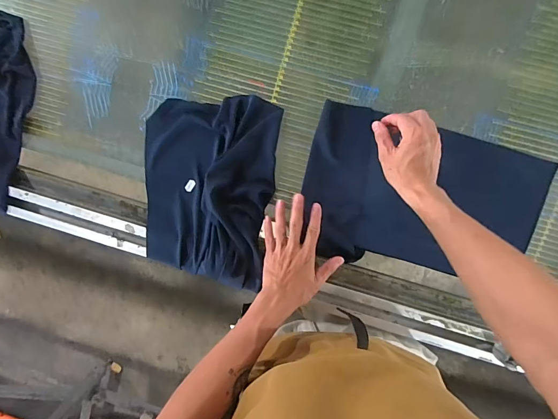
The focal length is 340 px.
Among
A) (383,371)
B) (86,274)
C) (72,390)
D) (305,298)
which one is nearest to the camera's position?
(383,371)

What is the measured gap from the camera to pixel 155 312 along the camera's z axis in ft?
4.779

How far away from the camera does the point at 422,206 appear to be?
19.50 inches

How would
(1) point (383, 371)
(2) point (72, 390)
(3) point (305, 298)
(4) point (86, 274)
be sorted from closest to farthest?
1. (1) point (383, 371)
2. (3) point (305, 298)
3. (2) point (72, 390)
4. (4) point (86, 274)

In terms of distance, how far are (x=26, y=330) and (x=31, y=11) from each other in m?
1.553

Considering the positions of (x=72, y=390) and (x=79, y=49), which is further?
(x=72, y=390)

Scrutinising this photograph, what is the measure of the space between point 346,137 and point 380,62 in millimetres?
134

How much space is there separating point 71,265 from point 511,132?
1592 mm

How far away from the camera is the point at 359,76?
0.587 metres

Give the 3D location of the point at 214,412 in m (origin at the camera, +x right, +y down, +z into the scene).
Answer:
(-0.079, 0.246, 0.411)

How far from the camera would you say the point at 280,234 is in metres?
0.570

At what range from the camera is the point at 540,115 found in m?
0.594

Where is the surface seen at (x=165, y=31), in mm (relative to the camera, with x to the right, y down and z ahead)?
(-196, -305, 574)

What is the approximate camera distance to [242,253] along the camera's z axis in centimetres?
58.0

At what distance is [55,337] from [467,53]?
1846 millimetres

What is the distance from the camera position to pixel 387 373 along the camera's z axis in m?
0.422

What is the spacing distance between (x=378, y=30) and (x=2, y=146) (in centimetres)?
69.1

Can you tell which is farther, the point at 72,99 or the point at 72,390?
the point at 72,390

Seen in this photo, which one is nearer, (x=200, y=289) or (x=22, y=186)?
(x=22, y=186)

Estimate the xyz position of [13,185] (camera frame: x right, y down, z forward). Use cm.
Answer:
(-48.6, -4.3, 58.4)

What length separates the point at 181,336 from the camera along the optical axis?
147.6 centimetres

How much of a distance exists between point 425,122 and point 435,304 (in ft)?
1.038

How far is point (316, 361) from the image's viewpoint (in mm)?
420
